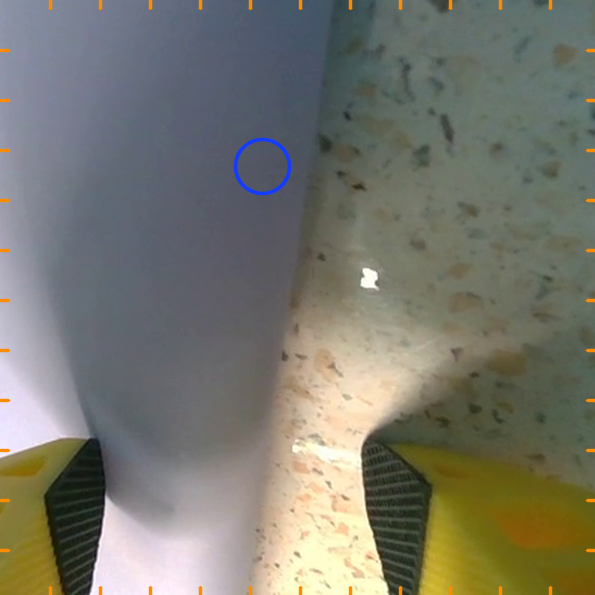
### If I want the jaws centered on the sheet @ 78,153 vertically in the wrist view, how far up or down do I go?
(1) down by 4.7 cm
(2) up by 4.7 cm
2

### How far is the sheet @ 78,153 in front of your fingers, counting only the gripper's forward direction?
1.3 cm

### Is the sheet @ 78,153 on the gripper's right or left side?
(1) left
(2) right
1

